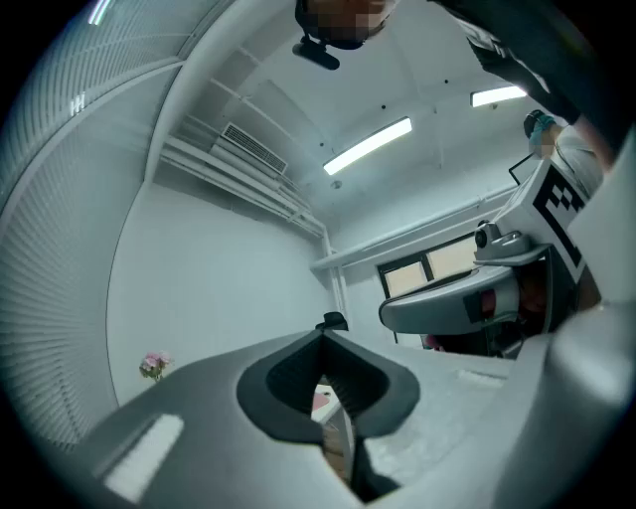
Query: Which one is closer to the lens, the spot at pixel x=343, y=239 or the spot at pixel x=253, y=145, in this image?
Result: The spot at pixel x=253, y=145
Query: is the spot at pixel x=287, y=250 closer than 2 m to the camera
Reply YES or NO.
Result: NO
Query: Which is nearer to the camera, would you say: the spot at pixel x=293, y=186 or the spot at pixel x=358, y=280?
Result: The spot at pixel x=293, y=186
